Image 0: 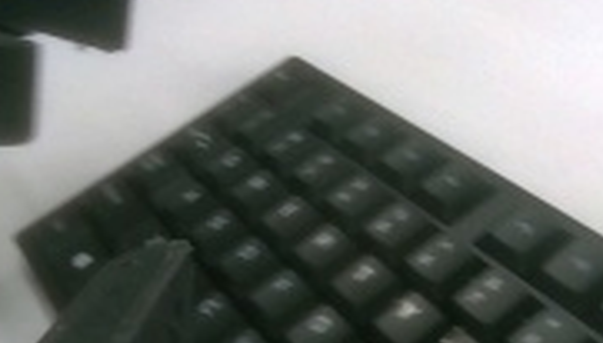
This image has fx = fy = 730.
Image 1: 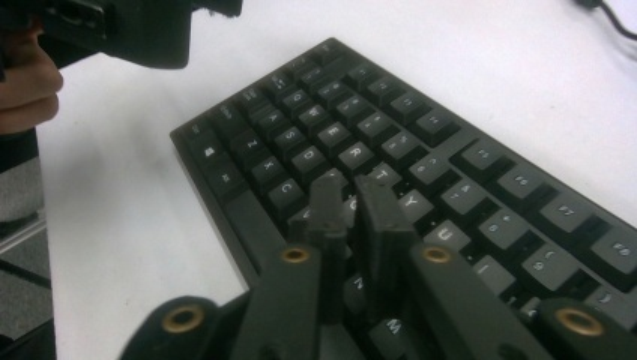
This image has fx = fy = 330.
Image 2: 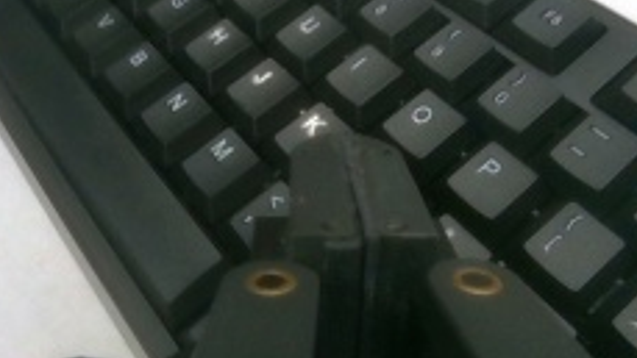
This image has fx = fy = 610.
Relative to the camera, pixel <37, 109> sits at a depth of 15.0 cm.
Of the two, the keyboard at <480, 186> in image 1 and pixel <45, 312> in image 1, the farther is pixel <45, 312> in image 1.
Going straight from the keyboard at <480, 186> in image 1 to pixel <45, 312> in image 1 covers 118.4 cm.
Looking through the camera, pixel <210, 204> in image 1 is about 16.3 cm away.
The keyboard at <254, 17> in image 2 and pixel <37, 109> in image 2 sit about 6.0 cm from each other.
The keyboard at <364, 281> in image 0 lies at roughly 19.2 cm from the camera.
